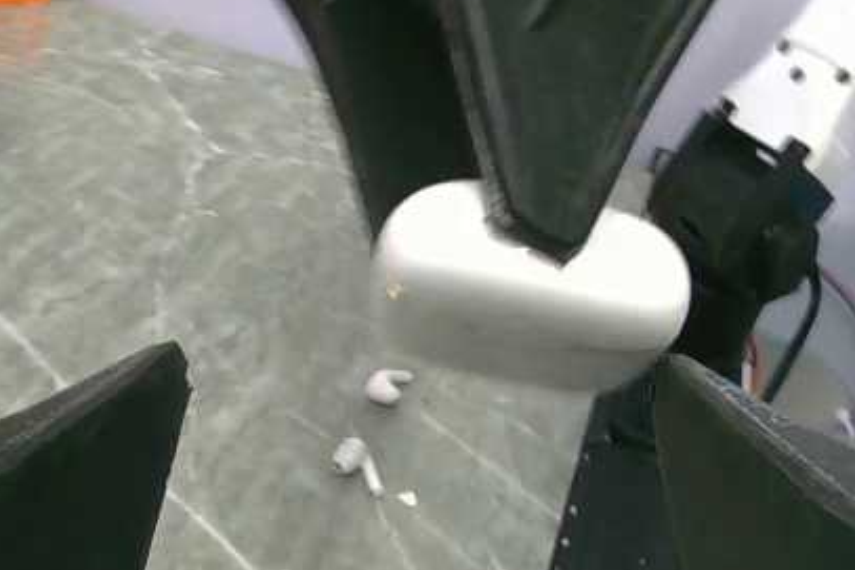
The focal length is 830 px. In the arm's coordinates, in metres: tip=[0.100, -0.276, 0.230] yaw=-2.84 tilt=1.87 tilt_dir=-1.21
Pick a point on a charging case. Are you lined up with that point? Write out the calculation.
Charging case: pixel (469, 299)
Spot straight below the gripper: (418, 370)
Offset right in the image ≈ 0.004 m
Offset up in the image ≈ -0.016 m (measured in the arm's xy plane; from this camera angle, the point appears above the landing spot)
Image right, in the arm's axes = (cos(yaw), sin(yaw)) = (cos(-2.84), sin(-2.84)) = (-0.955, -0.297)
Image up, in the arm's axes = (-sin(yaw), cos(yaw)) = (0.297, -0.955)
Move = offset right × image right + offset up × image up = 0.004 × (-0.955, -0.297) + (-0.016) × (0.297, -0.955) = (-0.009, 0.014) m
Goal = tip + move = (0.100, -0.276) + (-0.009, 0.014) = (0.091, -0.262) m
Distance to move = √((-0.009)² + 0.014²) = 0.017 m
Lined up (within 0.02 m)? 0.017 < 0.02, so yes
